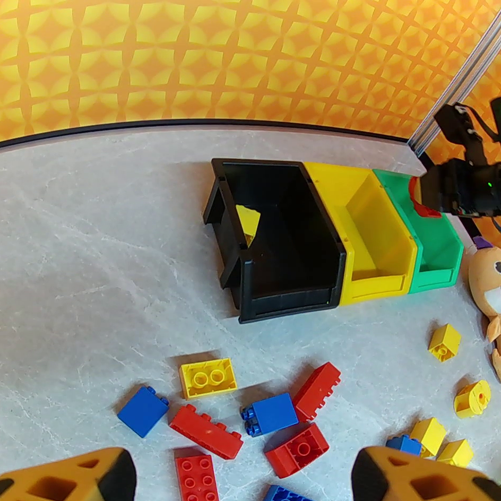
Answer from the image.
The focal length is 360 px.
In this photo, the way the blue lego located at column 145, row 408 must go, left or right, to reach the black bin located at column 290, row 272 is right.
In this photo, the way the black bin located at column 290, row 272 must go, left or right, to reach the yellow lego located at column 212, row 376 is left.
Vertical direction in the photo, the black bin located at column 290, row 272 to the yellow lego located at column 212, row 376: down.
